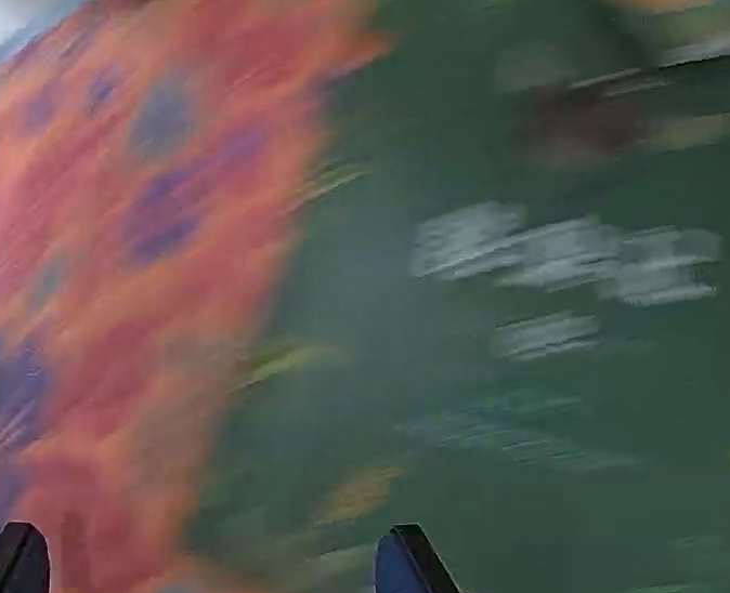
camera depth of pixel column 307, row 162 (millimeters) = 218
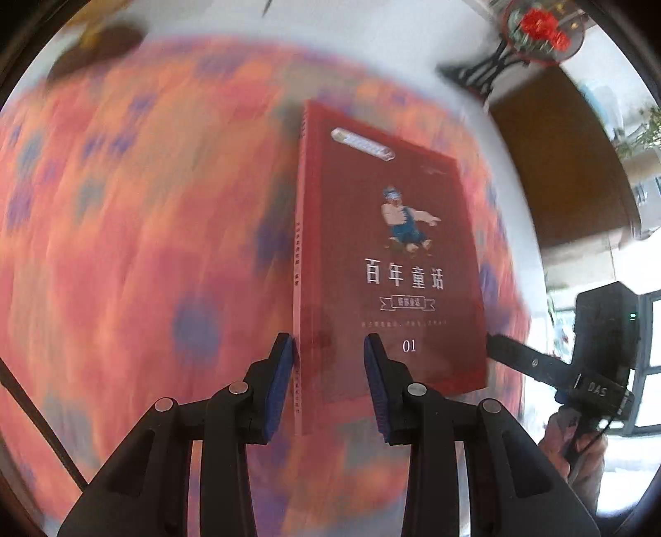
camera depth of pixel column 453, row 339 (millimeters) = 169
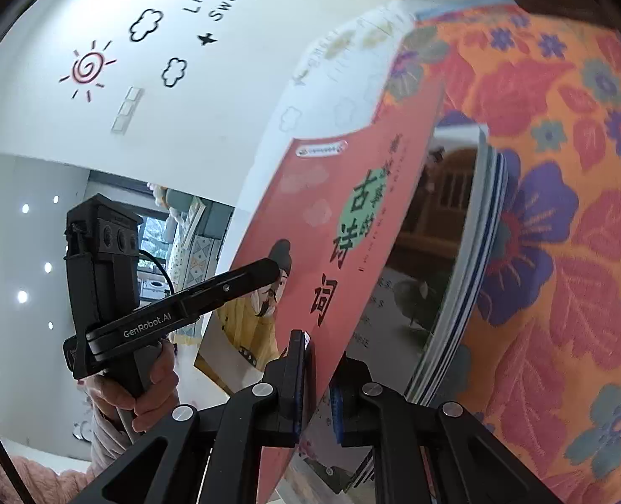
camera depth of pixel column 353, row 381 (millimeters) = 79
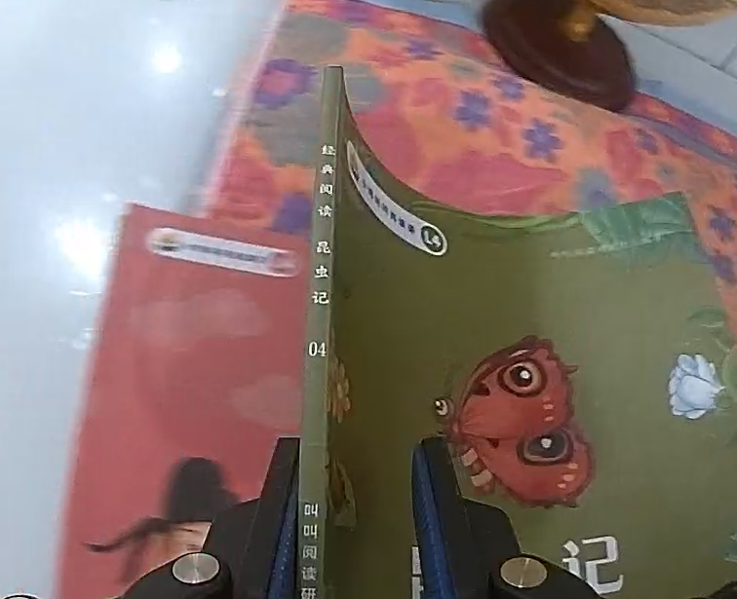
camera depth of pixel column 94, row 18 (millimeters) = 342
